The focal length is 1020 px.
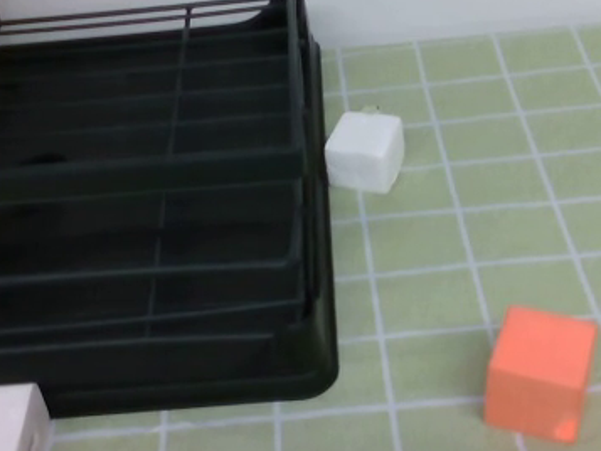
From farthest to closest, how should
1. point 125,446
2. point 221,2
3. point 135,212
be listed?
1. point 221,2
2. point 135,212
3. point 125,446

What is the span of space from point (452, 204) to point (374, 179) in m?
0.046

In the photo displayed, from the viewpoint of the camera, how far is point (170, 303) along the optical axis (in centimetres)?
47.5

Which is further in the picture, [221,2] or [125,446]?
[221,2]

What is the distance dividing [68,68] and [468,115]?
262mm

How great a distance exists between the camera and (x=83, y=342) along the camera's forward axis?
447mm

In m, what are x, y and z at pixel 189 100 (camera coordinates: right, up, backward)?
(-0.069, 0.078, -0.629)

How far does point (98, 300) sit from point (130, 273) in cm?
6.7

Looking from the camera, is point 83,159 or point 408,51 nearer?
point 83,159

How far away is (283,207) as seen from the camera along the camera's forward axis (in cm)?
55.3

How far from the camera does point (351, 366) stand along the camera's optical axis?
19.05 inches

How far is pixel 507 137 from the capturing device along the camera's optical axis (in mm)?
620

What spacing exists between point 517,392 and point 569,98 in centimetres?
27.6

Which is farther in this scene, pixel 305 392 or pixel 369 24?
pixel 369 24

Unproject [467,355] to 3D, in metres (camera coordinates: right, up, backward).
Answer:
(0.079, -0.062, -0.486)

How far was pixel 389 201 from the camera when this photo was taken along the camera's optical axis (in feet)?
1.895

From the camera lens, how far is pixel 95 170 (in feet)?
1.213

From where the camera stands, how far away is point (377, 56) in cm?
69.7

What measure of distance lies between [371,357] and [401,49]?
0.286 m

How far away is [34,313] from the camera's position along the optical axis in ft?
1.577

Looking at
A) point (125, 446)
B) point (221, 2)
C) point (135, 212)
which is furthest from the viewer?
point (221, 2)

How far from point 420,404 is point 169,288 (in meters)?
0.129

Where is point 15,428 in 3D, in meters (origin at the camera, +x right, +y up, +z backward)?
(-0.118, -0.084, -0.423)
